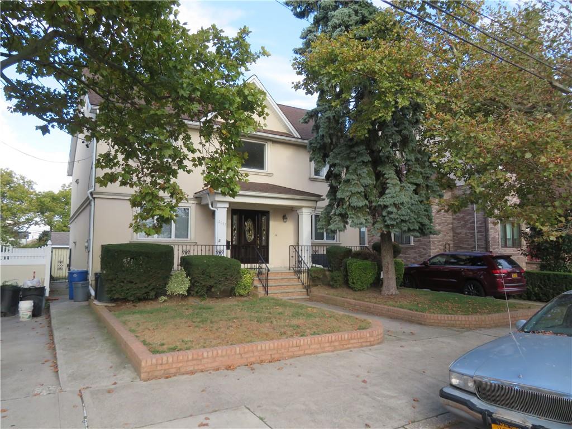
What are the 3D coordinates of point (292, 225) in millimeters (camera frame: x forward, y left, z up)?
(16156, -270, -481)

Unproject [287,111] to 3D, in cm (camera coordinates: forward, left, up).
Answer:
(2017, -7, 541)

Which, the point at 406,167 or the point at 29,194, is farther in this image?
the point at 29,194

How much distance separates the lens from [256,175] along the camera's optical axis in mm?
15469

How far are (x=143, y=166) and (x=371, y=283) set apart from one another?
859cm

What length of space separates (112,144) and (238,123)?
10.1 ft

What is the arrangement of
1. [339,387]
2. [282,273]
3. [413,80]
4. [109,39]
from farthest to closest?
[282,273] > [413,80] > [109,39] > [339,387]

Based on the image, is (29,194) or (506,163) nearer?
(506,163)

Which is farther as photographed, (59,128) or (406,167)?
(406,167)

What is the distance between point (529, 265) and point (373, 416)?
20.1 meters

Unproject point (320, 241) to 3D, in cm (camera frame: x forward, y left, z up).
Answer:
(1686, -153, -116)

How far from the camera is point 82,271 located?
1226 cm

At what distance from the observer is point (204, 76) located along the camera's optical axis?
719 cm

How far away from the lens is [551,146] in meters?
6.89

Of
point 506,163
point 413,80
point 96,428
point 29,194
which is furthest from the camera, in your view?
point 29,194

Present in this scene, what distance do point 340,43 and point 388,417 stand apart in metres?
9.34

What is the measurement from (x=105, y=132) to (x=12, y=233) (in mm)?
40390

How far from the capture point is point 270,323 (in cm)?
771

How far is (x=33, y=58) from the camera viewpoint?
7.09 meters

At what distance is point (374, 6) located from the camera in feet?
40.5

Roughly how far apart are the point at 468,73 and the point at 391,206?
398cm

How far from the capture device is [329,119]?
12359 mm

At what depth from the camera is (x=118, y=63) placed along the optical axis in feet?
24.4
